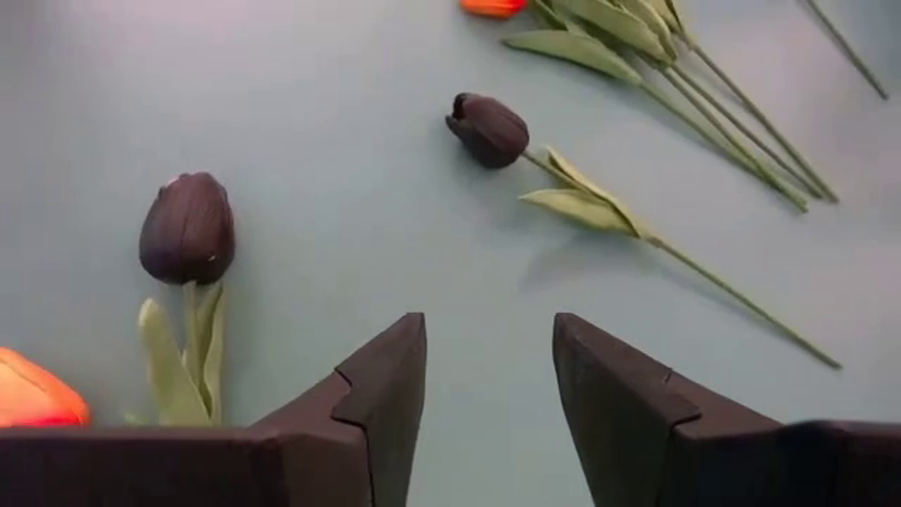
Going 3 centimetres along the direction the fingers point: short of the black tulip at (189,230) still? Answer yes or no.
yes
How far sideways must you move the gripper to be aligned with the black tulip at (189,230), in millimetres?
115 millimetres to the left, approximately.
